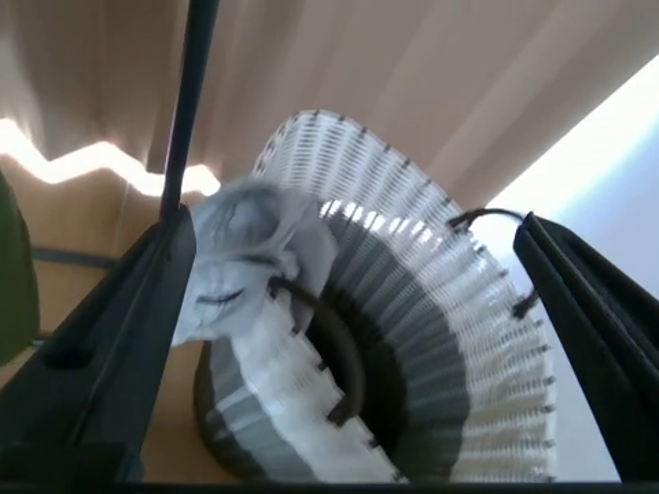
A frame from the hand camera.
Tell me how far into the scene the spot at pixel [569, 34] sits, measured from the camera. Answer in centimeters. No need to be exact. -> 74 centimeters.
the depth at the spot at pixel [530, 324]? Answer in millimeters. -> 516 millimeters.
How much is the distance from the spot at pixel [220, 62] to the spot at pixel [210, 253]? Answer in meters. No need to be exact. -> 0.52 meters.
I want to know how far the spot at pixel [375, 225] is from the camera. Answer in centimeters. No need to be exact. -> 65 centimeters.
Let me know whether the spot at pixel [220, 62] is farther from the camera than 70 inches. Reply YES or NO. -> NO.
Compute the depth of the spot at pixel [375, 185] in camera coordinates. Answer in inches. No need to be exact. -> 24 inches.
